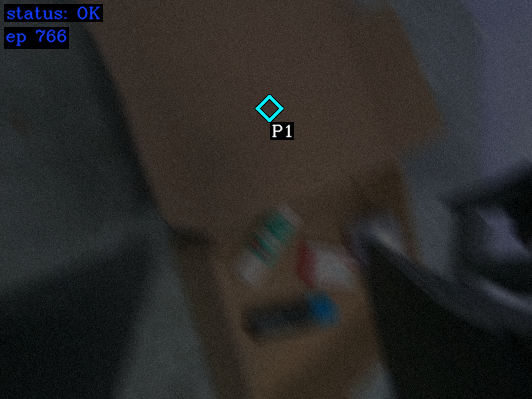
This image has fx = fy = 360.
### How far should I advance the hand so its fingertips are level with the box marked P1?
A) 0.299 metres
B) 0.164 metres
B

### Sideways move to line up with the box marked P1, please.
Right 0.003 metres

